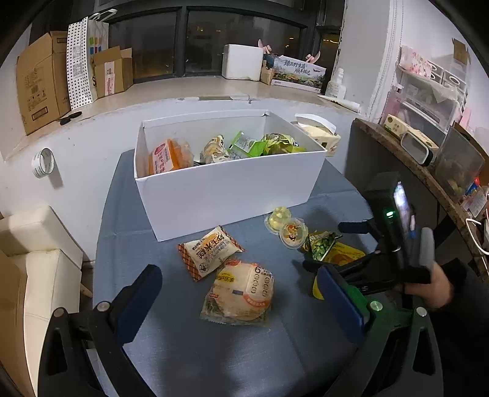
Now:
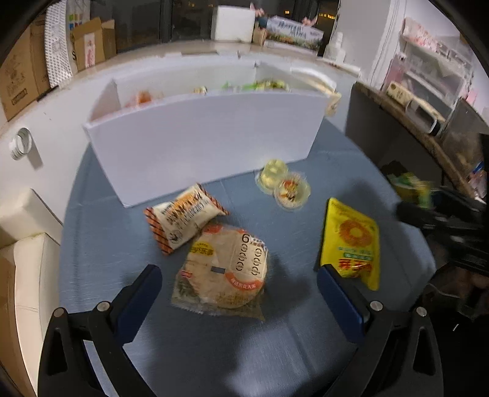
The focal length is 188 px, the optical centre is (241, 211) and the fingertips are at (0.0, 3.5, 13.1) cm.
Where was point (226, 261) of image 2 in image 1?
[243, 286]
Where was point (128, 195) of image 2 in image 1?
[163, 233]
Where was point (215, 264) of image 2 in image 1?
[235, 288]
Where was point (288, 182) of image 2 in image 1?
[291, 225]
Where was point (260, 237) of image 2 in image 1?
[268, 268]
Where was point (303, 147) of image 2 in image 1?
[303, 194]
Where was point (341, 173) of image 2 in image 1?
[337, 213]
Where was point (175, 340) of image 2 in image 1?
[202, 344]
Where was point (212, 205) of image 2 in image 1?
[232, 244]
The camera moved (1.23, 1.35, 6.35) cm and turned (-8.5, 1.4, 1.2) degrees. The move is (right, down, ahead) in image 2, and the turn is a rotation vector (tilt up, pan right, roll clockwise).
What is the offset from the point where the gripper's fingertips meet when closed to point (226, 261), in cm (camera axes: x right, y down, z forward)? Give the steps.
Match in image 1: (243, 286)
Lens distortion: small
Without the rotation = (243, 286) rotated by (8.5, -1.4, -1.2) degrees = (240, 255)
Shift in x = 240 − 226 = 14 px
Pixels from centre = 240 − 241 = -1 px
Depth = (focal length × move right − pixels from centre × move ahead) / shift = (188 × 1.23 − (-1) × 6.35) / 14 = (231.24 − (-6.35)) / 14 = 237.59 / 14 = 17.0 cm
Right of the camera = (x − centre x) × depth / focal length = (226 − 241) × 17.0 / 188 = -1.4 cm
Down from the camera = (y − centre y) × depth / focal length = (261 − 211) × 17.0 / 188 = 4.5 cm
From the fingertips = (right, down, depth) − fingertips = (-1.4, 4.5, 17.0) − (0.0, 3.5, 13.1) = (-1.4, 1.0, 3.9) cm
Between the fingers? no
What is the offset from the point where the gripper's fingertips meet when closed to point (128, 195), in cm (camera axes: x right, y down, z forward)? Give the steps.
Match in image 1: (163, 233)
Lens distortion: too large to triangulate
Estimated depth ≈ 19.0 cm
Right of the camera ≈ -13.1 cm
Down from the camera ≈ -1.8 cm
From the fingertips = (right, down, depth) − fingertips = (-13.1, -1.8, 19.0) − (0.0, 3.5, 13.1) = (-13.1, -5.3, 5.9) cm
Between the fingers? no
